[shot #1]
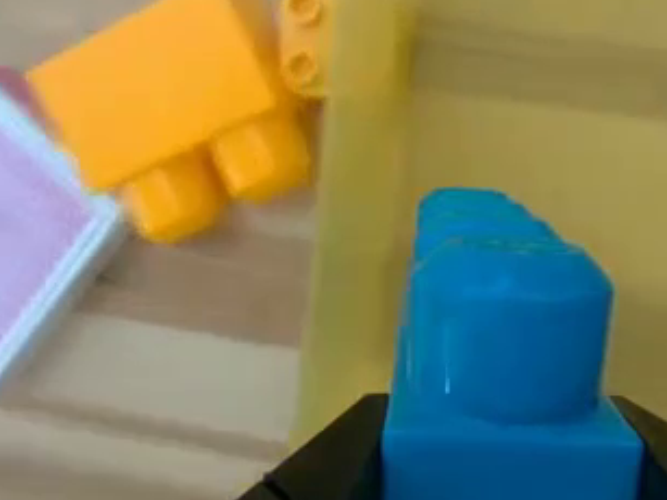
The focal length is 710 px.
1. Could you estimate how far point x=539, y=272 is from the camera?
approx. 8.2 cm
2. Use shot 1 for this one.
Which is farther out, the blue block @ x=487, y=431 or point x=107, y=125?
point x=107, y=125
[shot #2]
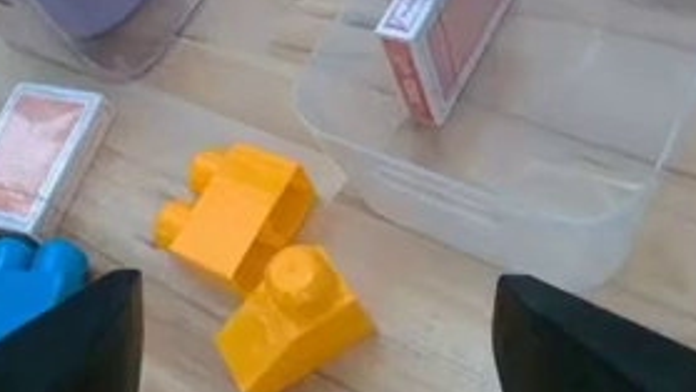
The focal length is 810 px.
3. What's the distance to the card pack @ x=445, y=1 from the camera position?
approx. 36.1 cm
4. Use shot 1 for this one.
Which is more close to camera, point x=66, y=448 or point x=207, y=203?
point x=207, y=203
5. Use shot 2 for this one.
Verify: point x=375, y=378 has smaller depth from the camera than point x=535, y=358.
nope
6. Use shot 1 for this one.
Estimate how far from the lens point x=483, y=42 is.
approx. 21.0 cm
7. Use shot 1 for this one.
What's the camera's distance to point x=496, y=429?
approx. 8.1 cm
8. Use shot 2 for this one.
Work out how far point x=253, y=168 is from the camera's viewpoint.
approx. 38.1 cm
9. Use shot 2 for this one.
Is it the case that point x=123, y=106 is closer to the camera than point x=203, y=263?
nope
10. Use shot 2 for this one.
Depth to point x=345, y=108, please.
approx. 42.4 cm
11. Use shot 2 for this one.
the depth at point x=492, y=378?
approx. 34.2 cm
